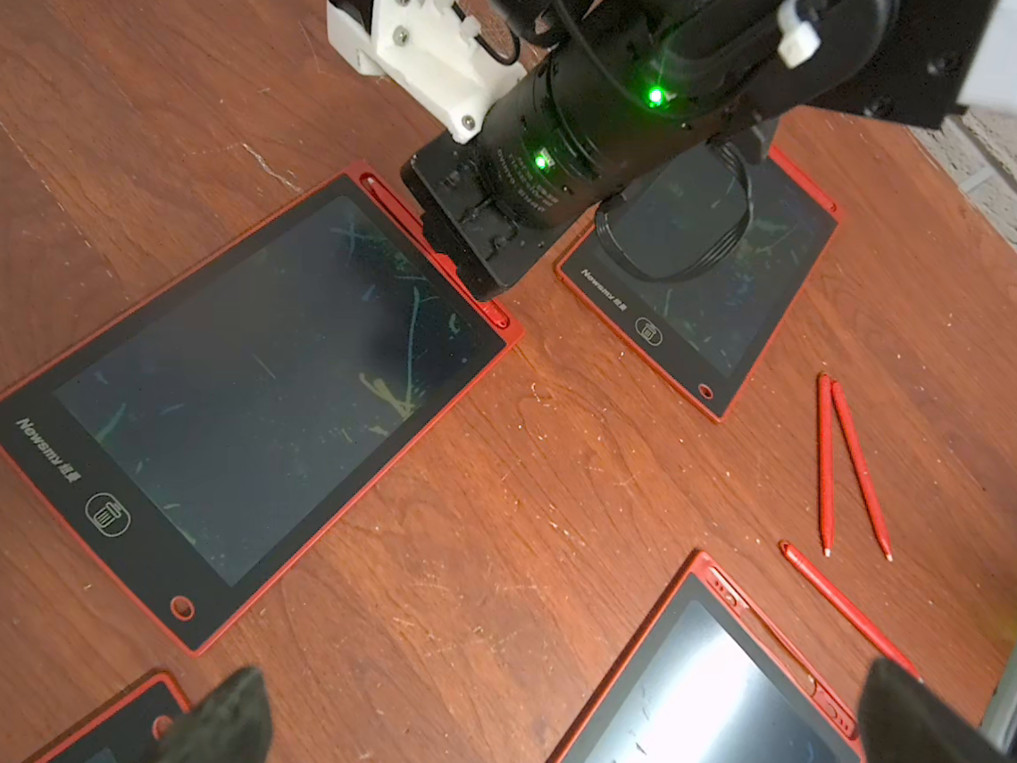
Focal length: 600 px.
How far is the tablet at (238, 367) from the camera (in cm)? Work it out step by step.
Actual span ≈ 14.2 cm
Edges: (165, 288), (357, 496)
Span in pixels = sqrt((357 - 165)^2 + (496 - 288)^2) = 283 px
Distance from the camera = focal length * actual span / span in pixels = 600 * 14.2 / 283 = 30.1 cm
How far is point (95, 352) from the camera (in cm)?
29.1
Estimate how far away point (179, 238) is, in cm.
32.1
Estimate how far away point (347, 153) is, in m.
0.368
